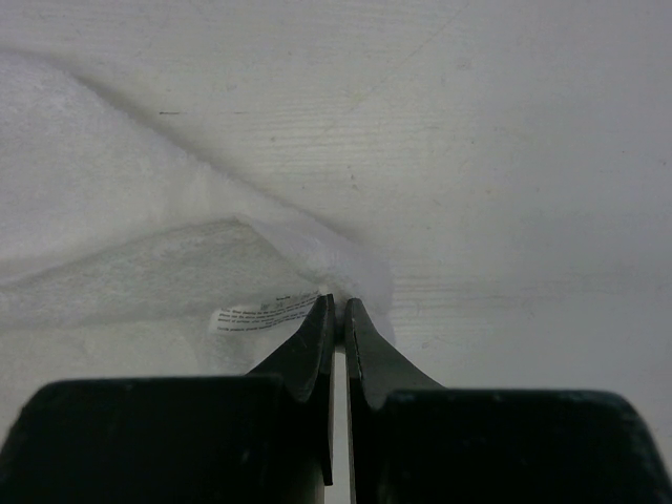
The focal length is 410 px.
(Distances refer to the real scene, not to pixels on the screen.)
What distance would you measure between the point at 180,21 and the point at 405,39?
0.362ft

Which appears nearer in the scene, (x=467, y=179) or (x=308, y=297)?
(x=467, y=179)

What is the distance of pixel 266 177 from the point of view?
0.688ft

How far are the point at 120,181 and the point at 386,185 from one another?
0.142 m

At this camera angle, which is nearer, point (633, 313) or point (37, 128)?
point (37, 128)

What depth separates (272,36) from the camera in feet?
0.658

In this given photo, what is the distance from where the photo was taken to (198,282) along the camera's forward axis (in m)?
0.229

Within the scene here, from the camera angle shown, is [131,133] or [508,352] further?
[508,352]

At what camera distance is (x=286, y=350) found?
0.312 ft

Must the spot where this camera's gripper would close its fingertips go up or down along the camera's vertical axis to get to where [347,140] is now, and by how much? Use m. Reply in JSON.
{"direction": "up", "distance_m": 0.078}

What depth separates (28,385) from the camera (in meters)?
0.214

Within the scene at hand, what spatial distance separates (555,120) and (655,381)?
0.555 feet

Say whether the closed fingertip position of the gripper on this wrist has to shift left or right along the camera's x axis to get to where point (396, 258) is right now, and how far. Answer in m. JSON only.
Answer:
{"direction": "right", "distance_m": 0.029}

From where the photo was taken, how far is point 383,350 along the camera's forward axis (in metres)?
0.095

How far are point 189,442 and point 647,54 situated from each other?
0.927 feet

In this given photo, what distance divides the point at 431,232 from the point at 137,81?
0.542 feet

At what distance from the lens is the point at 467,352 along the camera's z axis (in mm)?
233

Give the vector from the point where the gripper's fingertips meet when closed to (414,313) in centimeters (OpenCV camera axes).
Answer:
(4.0, 1.2, 7.8)

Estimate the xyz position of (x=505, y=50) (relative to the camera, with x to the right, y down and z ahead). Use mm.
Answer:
(83, -107, 211)

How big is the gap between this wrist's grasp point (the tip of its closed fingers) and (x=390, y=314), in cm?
8.2

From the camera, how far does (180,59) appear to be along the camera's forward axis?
19.8 cm

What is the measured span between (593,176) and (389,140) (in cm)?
11.6

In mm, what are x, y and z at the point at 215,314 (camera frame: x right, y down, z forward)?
(-74, 32, 237)

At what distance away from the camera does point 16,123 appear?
20.4 centimetres

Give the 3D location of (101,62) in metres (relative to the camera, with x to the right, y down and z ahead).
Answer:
(-0.117, -0.094, 0.196)
